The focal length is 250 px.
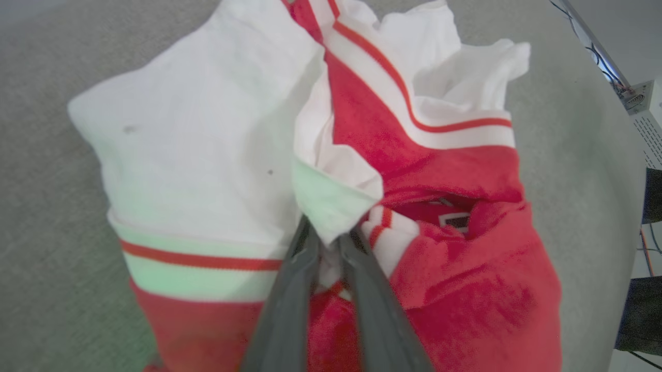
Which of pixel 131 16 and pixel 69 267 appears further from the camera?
pixel 131 16

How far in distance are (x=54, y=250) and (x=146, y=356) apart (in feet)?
0.20

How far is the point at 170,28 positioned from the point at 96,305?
15.2 cm

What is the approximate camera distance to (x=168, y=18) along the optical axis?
0.15 m

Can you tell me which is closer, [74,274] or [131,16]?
[74,274]

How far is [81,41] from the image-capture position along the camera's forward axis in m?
0.13

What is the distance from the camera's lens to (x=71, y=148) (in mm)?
117

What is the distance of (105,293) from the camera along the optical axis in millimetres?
106

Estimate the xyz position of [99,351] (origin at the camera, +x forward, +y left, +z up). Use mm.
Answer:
(99, 94, -71)

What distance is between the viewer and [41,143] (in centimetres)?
11.4

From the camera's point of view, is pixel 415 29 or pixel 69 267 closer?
pixel 69 267

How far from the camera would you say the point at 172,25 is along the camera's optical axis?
15.1 centimetres

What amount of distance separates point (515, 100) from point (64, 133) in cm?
34.1

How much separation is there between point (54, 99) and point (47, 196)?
0.05 metres

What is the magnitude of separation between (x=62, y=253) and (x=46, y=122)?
65mm

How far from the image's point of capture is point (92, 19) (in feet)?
0.45

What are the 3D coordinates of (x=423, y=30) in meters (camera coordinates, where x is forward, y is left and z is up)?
(0.158, -0.059, 0.094)

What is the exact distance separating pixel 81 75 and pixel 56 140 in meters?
0.04

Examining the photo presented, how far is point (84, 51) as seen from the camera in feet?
0.43

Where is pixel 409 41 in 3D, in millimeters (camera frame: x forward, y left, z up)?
(153, -49, 84)

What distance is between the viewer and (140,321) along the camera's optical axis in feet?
0.35
